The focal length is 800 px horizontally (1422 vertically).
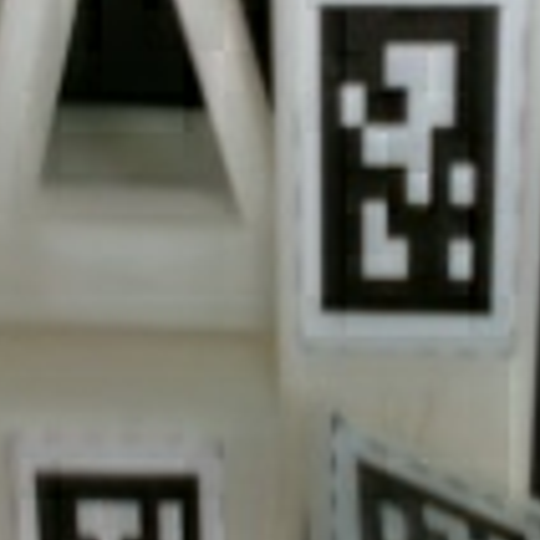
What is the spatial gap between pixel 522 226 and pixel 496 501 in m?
0.019

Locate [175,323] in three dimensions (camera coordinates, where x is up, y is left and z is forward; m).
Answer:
(-0.004, 0.013, 0.113)

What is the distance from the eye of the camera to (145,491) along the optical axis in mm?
107

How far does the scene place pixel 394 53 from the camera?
9.4 cm

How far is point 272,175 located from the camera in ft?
0.354

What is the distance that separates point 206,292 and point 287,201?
1.7 cm

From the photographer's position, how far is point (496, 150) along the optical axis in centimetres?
9.4

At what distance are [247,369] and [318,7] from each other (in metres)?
0.029

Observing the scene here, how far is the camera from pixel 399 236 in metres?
0.098

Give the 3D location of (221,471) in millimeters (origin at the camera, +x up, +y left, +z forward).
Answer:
(-15, 6, 105)

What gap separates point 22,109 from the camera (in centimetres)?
11.1

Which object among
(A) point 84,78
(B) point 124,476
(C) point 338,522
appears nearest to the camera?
(C) point 338,522

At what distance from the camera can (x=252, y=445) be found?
0.342 ft

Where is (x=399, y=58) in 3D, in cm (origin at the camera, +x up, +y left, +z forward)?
(1.4, -1.5, 9.4)

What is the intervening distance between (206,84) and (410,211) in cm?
3.0

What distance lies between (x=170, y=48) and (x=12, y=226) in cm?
7.7

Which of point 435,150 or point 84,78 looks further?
point 84,78

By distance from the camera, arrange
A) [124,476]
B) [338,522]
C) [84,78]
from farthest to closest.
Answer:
[84,78] > [124,476] > [338,522]

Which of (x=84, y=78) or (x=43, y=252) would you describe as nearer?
(x=43, y=252)

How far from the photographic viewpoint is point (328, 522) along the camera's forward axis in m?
0.084

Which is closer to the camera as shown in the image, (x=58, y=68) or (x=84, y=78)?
(x=58, y=68)

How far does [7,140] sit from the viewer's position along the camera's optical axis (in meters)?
0.112
